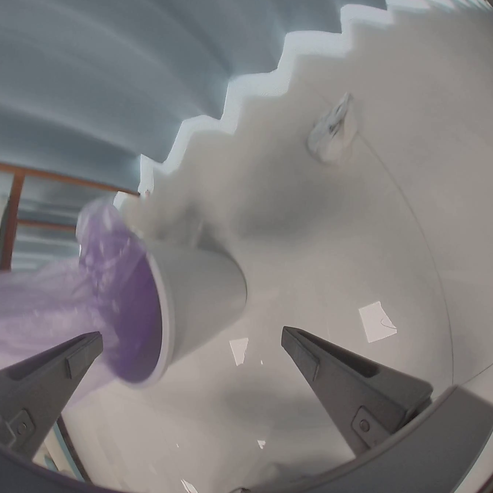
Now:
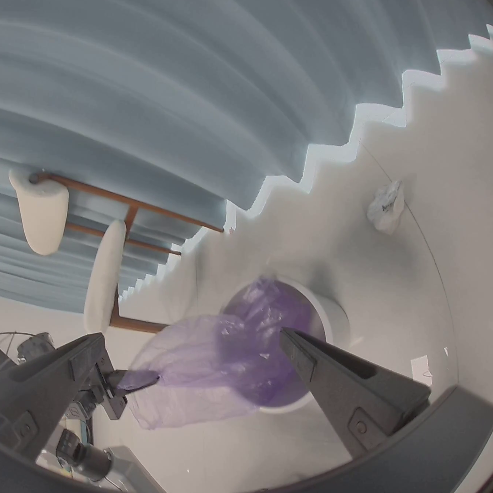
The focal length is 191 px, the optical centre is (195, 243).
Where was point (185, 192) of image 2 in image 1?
[84, 150]
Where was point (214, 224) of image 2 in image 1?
[126, 187]
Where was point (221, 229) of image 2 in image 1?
[136, 193]
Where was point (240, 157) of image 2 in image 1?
[145, 96]
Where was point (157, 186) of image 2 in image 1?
[46, 144]
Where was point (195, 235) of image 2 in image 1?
[111, 205]
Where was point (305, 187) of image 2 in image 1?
[229, 127]
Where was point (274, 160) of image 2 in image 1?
[183, 90]
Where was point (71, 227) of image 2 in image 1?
out of view
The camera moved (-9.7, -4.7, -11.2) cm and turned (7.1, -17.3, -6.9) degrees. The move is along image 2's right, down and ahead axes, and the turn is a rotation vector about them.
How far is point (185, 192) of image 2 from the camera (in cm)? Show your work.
Match in image 1: (84, 150)
Lens distortion: too large to triangulate
Depth by eye ≈ 68.6 cm
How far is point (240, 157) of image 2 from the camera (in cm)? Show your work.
Match in image 1: (145, 96)
Lens distortion: too large to triangulate
Depth by eye ≈ 56.9 cm
